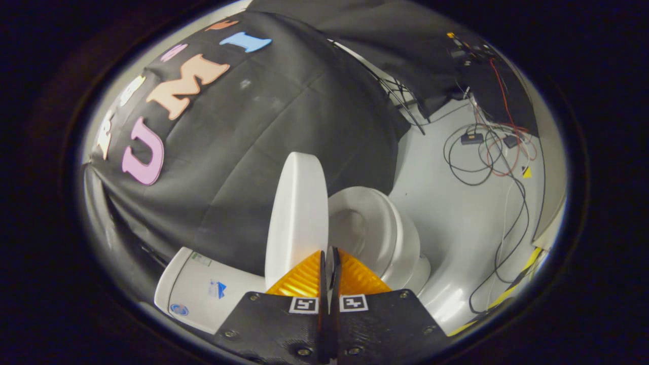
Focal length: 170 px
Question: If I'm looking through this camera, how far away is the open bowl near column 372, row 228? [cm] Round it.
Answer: Somewhere near 25 centimeters.

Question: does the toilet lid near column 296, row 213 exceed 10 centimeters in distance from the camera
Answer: Yes

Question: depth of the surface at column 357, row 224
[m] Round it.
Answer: Looks like 0.31 meters.

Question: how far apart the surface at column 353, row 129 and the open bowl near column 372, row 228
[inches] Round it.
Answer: I get 23 inches.

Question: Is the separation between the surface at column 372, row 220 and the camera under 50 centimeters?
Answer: Yes

